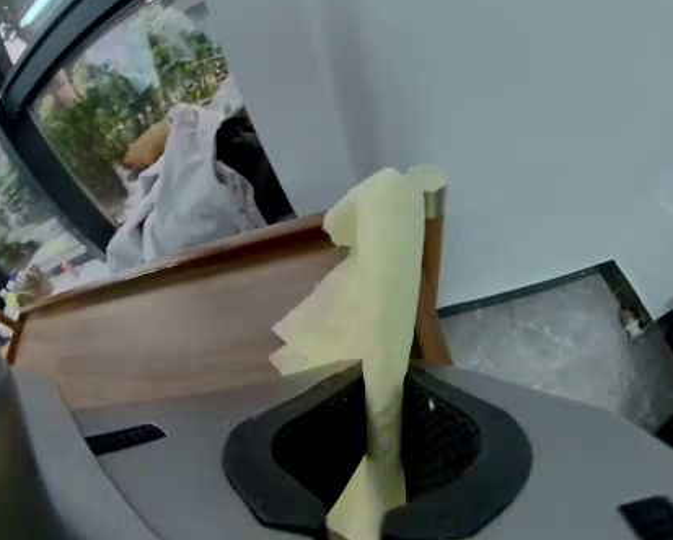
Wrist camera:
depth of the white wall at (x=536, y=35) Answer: 14.4 centimetres.
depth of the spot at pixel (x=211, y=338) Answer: 15.9 centimetres.
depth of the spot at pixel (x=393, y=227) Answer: 8.8 centimetres.
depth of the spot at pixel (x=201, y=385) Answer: 14.4 centimetres.
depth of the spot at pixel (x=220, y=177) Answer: 36.0 centimetres.
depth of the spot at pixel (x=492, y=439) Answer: 4.8 centimetres.
